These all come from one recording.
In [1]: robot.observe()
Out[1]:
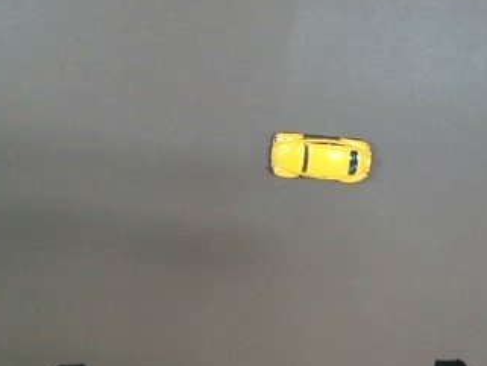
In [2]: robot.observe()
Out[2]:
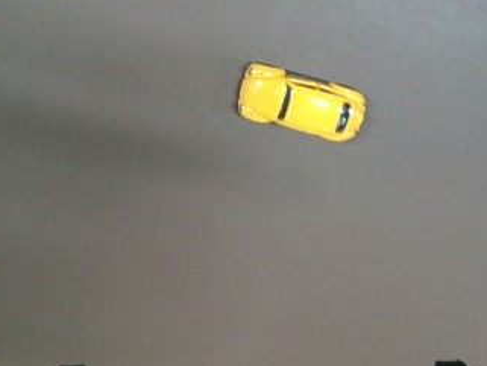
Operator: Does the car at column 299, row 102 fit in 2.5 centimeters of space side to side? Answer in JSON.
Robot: {"answer": false}
